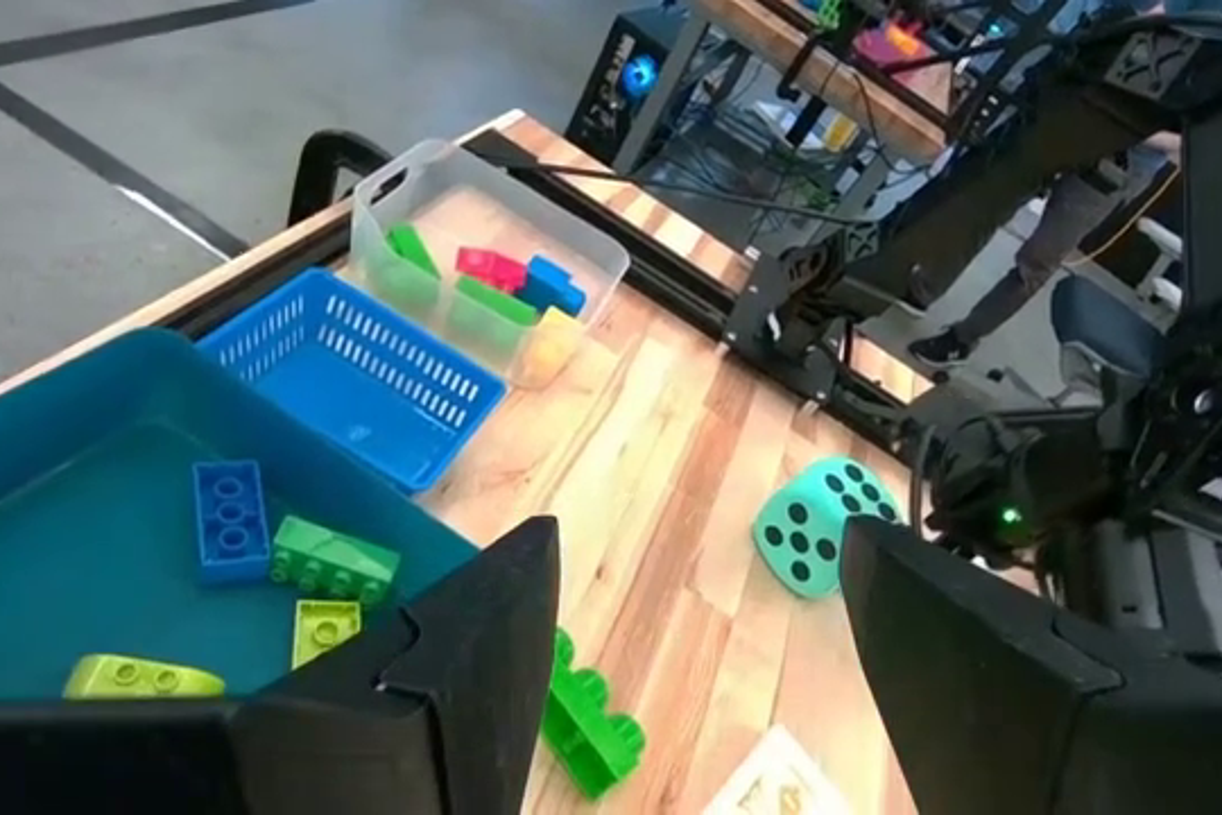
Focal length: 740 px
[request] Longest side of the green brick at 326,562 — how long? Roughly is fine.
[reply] 0.06 meters, roughly.
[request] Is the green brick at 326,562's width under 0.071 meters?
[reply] yep
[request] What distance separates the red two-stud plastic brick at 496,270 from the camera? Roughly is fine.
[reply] Estimated at 0.57 meters.
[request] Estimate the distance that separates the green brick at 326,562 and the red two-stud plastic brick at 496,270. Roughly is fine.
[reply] Approximately 0.27 meters.
